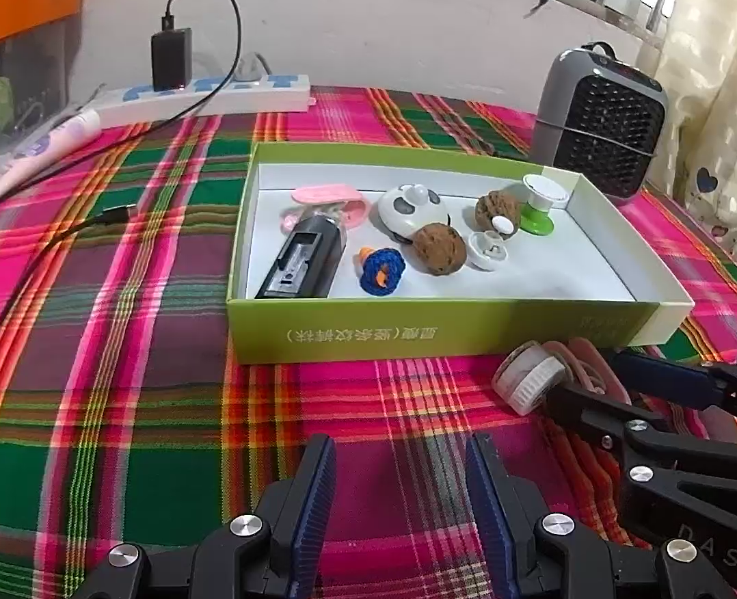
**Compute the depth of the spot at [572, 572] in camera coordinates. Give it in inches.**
2.2 inches

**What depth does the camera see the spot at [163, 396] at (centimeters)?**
14.9 centimeters

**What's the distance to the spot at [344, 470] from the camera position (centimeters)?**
13.7 centimeters

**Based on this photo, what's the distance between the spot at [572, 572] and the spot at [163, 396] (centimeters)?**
14.9 centimeters

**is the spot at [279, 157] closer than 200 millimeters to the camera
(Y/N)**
N

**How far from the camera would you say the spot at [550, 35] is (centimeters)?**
52.5 centimeters

